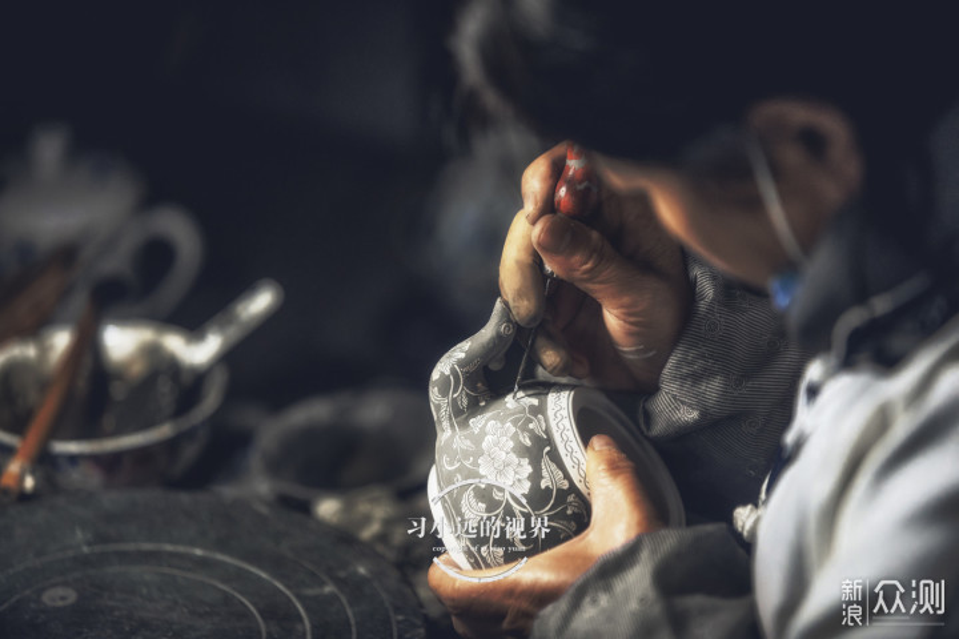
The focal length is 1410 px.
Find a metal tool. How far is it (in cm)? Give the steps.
Position in the image: (574, 207)
Opposite edges: (516, 390), (585, 153)
Apparent span = √((585 - 516)² + (390 - 153)²) = 247 px
Real span ≈ 10.1 cm
Depth = focal length · real span / apparent span = 1410 · 10.1 / 247 = 57.7 cm
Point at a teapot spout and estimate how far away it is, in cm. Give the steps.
Position in the image: (469, 369)
Opposite edges: (437, 431), (508, 308)
Apparent span = √((508 - 437)² + (431 - 308)²) = 142 px
Real span ≈ 6.2 cm
Depth = focal length · real span / apparent span = 1410 · 6.2 / 142 = 61.6 cm
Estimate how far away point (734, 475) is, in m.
0.603
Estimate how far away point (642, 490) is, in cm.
59.7
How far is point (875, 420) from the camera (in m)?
0.535
